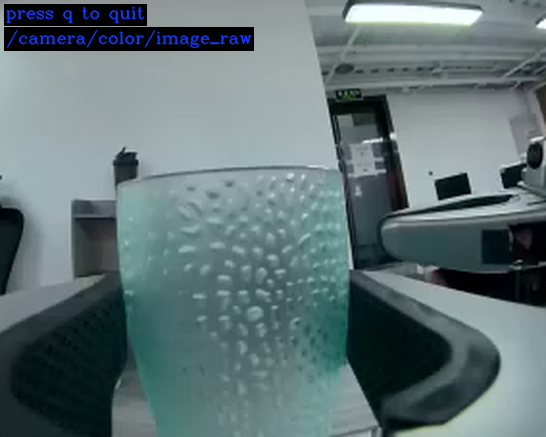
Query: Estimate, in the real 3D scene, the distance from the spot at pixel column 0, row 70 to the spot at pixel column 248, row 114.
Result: Approx. 124.1 cm.
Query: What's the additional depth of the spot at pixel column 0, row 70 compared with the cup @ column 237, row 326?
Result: Approx. 81.7 cm.
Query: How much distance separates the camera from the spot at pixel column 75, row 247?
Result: Approx. 87.2 cm.
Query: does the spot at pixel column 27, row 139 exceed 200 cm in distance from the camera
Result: No.
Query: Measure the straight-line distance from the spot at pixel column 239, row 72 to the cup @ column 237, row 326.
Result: Approx. 113.4 cm.
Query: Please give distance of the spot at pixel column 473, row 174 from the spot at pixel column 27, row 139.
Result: Approx. 490.6 cm.
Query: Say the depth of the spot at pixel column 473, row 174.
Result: Approx. 384.6 cm.
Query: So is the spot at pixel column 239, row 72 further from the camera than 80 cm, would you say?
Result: Yes.
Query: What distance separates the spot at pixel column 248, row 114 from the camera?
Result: Approx. 104.3 cm.
